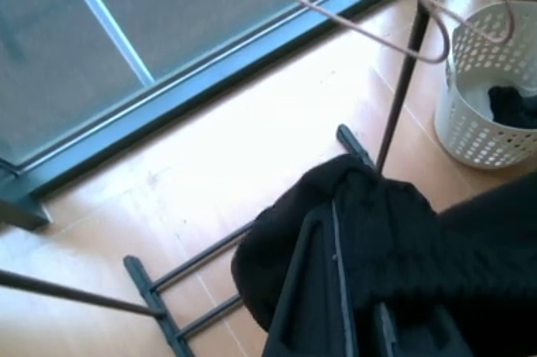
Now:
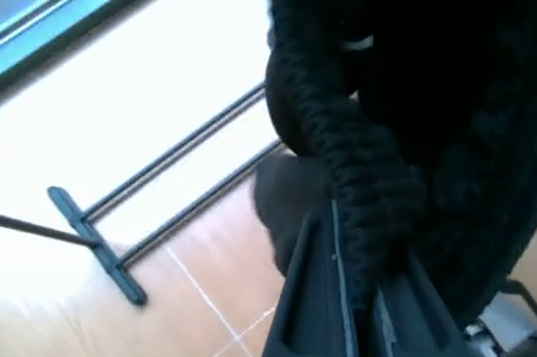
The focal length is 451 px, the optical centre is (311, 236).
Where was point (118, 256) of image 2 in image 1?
[180, 328]
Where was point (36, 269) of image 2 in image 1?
[103, 332]
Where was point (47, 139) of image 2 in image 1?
[130, 211]
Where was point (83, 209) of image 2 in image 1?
[153, 280]
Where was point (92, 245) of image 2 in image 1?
[158, 315]
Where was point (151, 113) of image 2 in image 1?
[226, 194]
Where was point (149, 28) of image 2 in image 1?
[232, 118]
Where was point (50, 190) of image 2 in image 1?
[126, 258]
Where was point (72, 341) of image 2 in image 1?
out of view
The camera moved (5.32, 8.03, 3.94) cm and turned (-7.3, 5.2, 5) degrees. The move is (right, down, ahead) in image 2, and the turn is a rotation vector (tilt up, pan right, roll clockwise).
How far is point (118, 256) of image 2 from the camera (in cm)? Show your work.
Same point in image 1: (180, 328)
Lens distortion: small
Corrected for the turn = (180, 328) rotated by (7.3, -5.2, -5) degrees = (144, 284)
Shift in y = 284 - 256 = 28 px
Pixels from centre = 284 - 236 = 48 px
Depth = (focal length · move down - pixels from centre · move ahead) / shift = (451 · 8.03 - 48 · 3.94) / 28 = (3621.53 - 189.12) / 28 = 3432.41 / 28 = 122.6 cm
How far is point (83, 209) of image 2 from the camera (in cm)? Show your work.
Same point in image 1: (153, 280)
Lens distortion: small
Corrected for the turn = (153, 280) rotated by (7.3, -5.2, -5) degrees = (109, 239)
Shift in y = 239 - 209 = 30 px
Pixels from centre = 239 - 236 = 3 px
Depth = (focal length · move down - pixels from centre · move ahead) / shift = (451 · 8.03 - 3 · 3.94) / 30 = (3621.53 - 11.82) / 30 = 3609.71 / 30 = 120.3 cm
